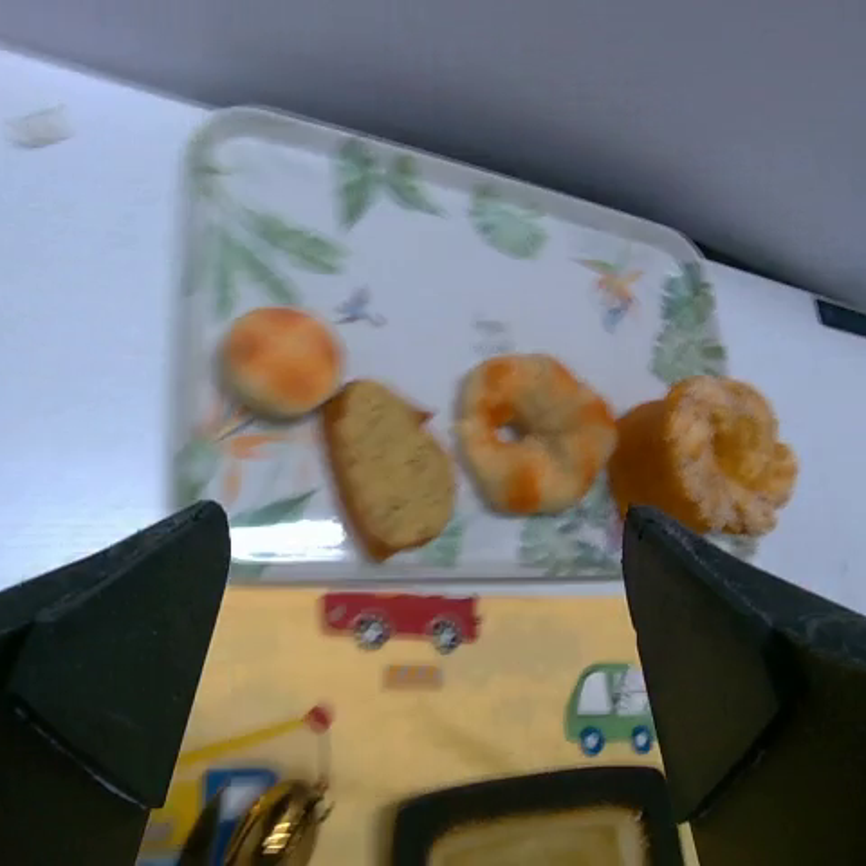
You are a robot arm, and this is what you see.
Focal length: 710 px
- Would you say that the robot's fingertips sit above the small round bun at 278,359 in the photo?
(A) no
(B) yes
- A
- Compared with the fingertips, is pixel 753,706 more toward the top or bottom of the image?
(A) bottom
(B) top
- A
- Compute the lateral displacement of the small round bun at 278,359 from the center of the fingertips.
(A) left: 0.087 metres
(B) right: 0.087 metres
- A
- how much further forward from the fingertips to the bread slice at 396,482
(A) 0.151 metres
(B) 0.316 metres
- A
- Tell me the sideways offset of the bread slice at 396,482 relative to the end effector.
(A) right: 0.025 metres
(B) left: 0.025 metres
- B
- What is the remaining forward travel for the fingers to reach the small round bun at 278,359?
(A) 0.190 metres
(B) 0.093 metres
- A
